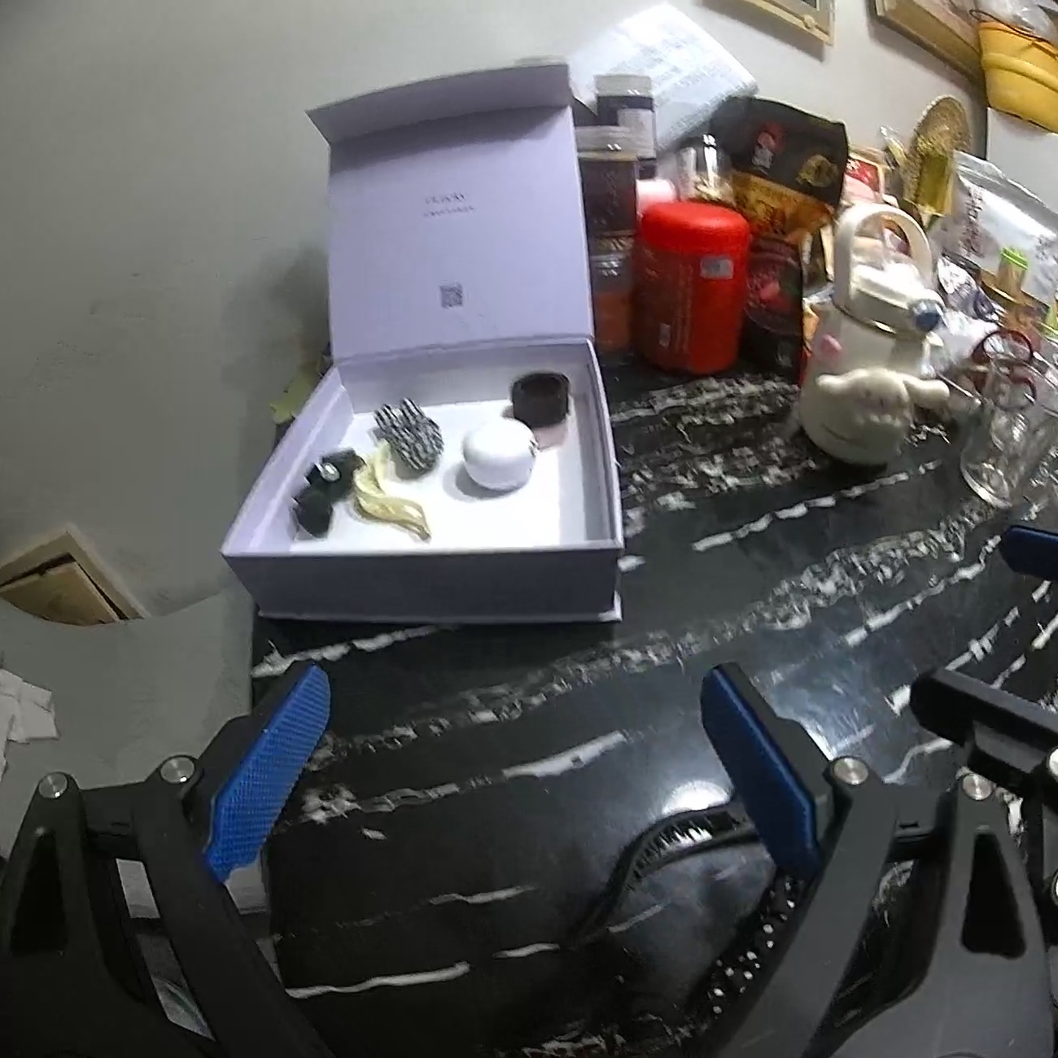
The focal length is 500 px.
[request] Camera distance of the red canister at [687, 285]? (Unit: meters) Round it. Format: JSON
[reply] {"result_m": 0.37}
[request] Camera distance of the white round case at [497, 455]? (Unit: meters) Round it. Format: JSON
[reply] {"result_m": 0.32}
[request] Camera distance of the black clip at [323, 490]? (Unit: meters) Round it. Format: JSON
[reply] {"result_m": 0.32}
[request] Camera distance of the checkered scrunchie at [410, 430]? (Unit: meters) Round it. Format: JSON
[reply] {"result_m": 0.38}
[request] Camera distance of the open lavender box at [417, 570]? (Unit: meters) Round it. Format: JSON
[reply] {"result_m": 0.25}
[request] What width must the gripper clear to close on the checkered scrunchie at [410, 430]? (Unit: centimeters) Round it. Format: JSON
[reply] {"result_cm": 4}
